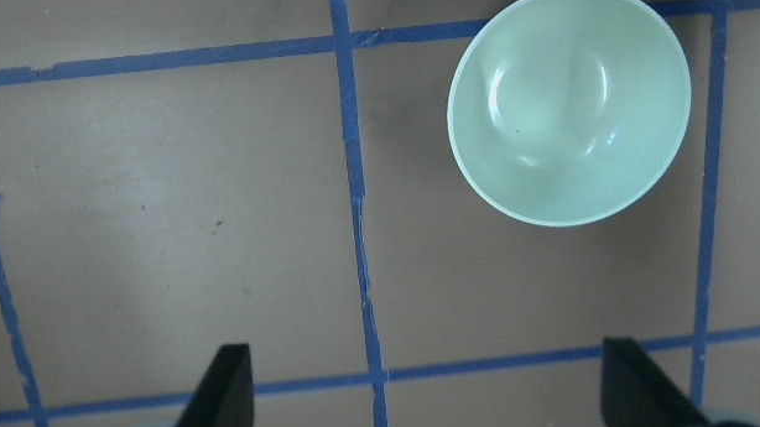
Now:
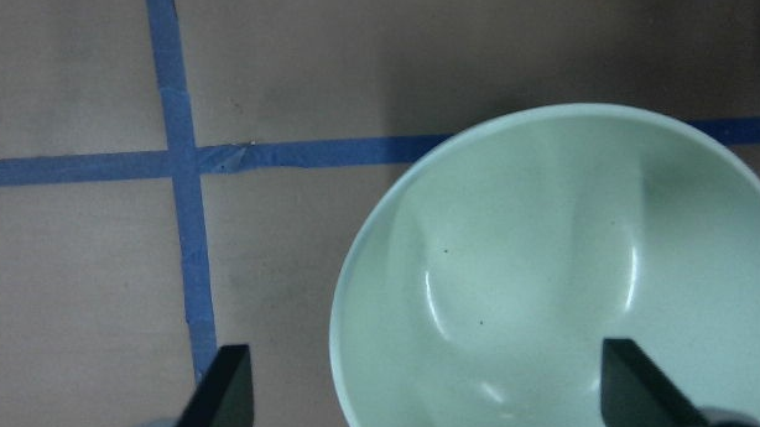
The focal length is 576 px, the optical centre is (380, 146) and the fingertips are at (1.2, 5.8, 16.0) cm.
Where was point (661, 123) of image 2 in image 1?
out of view
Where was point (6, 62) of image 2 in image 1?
out of view
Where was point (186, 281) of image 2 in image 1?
[343, 115]
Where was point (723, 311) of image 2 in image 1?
[654, 105]
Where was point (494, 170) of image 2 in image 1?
[525, 31]
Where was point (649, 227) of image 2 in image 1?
[612, 63]
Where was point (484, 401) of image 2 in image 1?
[523, 166]
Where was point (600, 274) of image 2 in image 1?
[586, 95]
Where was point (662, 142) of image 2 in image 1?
[616, 7]
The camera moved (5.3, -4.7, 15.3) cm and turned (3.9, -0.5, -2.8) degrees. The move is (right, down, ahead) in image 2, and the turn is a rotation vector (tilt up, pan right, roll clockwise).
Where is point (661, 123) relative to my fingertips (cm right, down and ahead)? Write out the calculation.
Match in image 1: out of view, so can't triangulate
Estimated depth ≈ 15.2 cm
Right of the camera = (x - centre x) · depth / focal length = (661 - 380) · 15.2 / 576 = 7.4 cm
Down from the camera = (y - centre y) · depth / focal length = (123 - 146) · 15.2 / 576 = -0.6 cm
From the fingertips = (right, down, depth) - fingertips = (7.4, -0.6, 15.2) - (1.2, 5.8, 16.0) = (6.2, -6.4, -0.8) cm
Between the fingers? no
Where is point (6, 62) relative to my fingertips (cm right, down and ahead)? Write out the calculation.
Match in image 1: out of view, so can't triangulate
Estimated depth ≈ 20.0 cm
Right of the camera = (x - centre x) · depth / focal length = (6 - 380) · 20.0 / 576 = -13.0 cm
Down from the camera = (y - centre y) · depth / focal length = (62 - 146) · 20.0 / 576 = -2.9 cm
From the fingertips = (right, down, depth) - fingertips = (-13.0, -2.9, 20.0) - (1.2, 5.8, 16.0) = (-14.2, -8.7, 4.0) cm
Between the fingers? no
